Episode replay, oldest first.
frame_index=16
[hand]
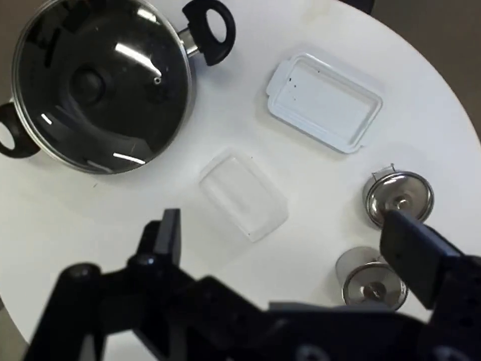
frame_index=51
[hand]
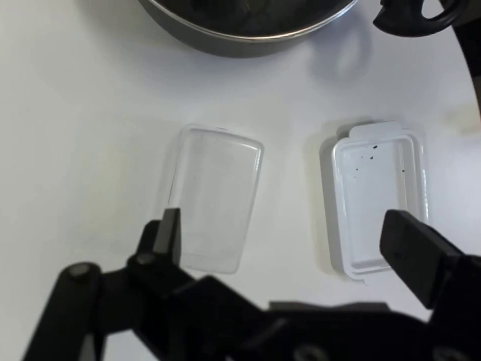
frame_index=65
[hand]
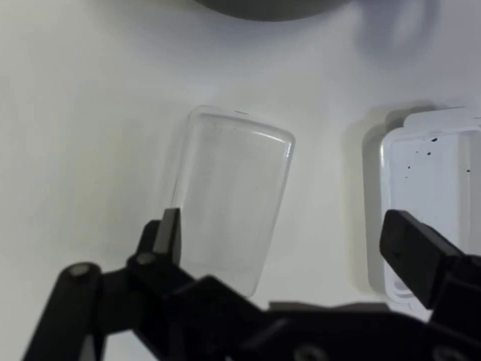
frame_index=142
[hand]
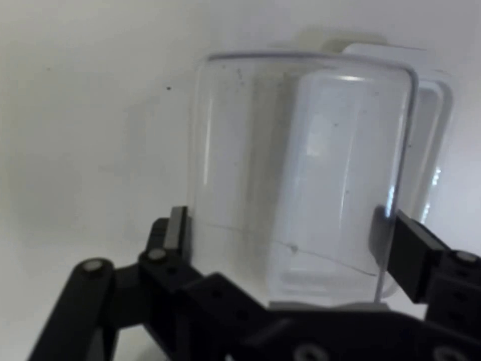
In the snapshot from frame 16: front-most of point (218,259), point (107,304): point (107,304)
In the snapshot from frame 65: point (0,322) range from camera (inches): 13.5
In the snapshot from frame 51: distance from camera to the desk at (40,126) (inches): 15.2
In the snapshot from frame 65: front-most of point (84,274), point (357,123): point (84,274)
